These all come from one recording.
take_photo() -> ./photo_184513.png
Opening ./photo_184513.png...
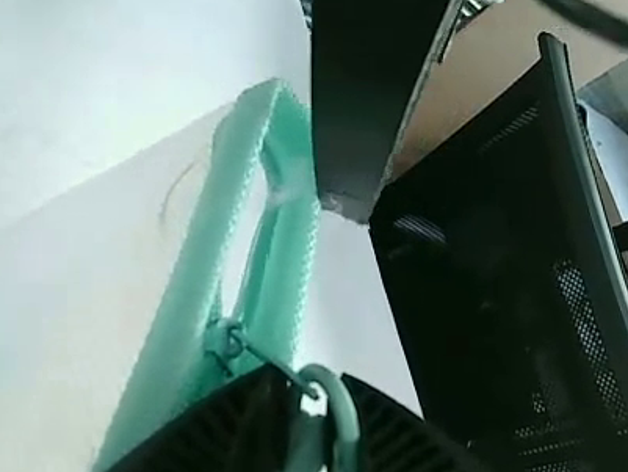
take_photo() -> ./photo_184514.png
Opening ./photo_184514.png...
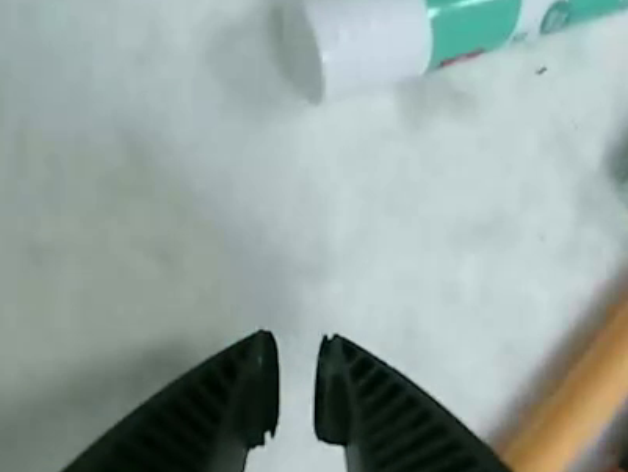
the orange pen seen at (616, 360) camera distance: 17.9 cm
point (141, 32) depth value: 15.7 cm
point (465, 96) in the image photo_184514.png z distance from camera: 17.5 cm
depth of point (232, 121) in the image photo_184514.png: 16.0 cm
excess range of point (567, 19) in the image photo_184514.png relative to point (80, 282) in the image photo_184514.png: 2.5 cm
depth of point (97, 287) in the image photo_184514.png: 15.2 cm
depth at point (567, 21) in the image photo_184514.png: 17.6 cm
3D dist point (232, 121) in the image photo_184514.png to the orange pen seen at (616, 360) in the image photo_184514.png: 11.3 cm
